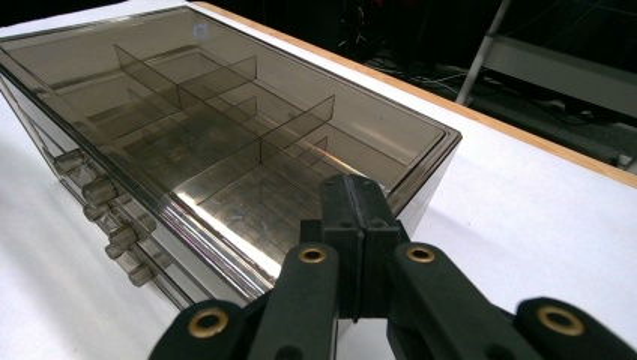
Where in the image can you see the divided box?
(187, 113)

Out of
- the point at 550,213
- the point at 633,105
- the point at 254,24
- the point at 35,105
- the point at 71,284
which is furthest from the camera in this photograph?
the point at 633,105

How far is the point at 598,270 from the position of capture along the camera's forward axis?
0.239m

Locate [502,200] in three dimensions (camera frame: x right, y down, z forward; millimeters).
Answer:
(160, 18, 282)

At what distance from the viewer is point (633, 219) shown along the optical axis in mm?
281

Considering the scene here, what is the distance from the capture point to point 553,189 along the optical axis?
30.0cm

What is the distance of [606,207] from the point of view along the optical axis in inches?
11.40

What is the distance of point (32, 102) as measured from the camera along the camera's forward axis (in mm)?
150

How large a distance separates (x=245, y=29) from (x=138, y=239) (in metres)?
0.426

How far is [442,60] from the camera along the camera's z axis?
1.952 m

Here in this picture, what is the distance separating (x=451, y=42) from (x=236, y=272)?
6.929 feet

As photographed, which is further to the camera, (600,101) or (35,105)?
(600,101)

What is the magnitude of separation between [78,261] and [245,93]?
154 mm

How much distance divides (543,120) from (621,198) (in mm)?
1803

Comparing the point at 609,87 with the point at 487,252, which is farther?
the point at 609,87

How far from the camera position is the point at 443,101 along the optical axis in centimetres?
41.5

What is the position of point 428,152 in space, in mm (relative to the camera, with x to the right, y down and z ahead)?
(52, -13, 154)

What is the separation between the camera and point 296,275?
6.3 centimetres
